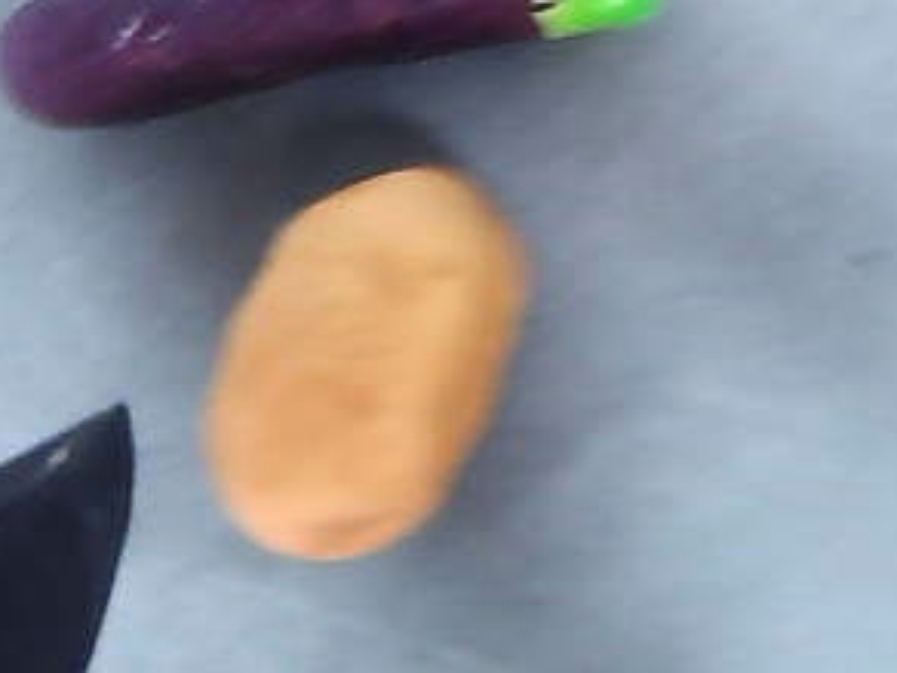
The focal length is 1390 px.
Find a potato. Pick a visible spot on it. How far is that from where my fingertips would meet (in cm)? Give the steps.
Where the fingertips would meet: at (597, 447), depth: about 13.3 cm
Potato: at (367, 364), depth: about 30.2 cm
Ahead = object depth - fingertip depth = 30.2 - 13.3 = 16.9 cm
Right of the fingertips: about -5.0 cm
Down from the fingertips: about 1.6 cm
Distance = sqrt(ahead^2 + right^2 + down^2) = sqrt(16.9^2 + (-5.0)^2 + 1.6^2) = 17.7 cm
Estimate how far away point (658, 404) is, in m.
0.346
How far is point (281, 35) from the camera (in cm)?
35.4
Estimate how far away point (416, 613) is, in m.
0.341
